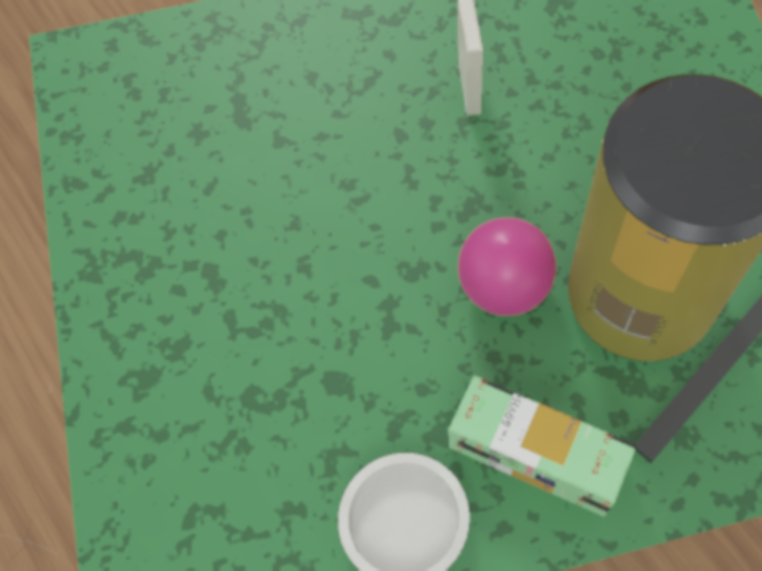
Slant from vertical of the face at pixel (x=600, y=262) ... 0°
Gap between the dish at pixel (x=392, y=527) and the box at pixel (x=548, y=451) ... 0.010 m
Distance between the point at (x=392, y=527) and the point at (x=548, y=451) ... 0.071 m
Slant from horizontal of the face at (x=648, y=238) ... 90°
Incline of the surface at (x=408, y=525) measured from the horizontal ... 0°
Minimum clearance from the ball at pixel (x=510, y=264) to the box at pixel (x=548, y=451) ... 0.033 m
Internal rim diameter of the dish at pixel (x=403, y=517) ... 0.044 m
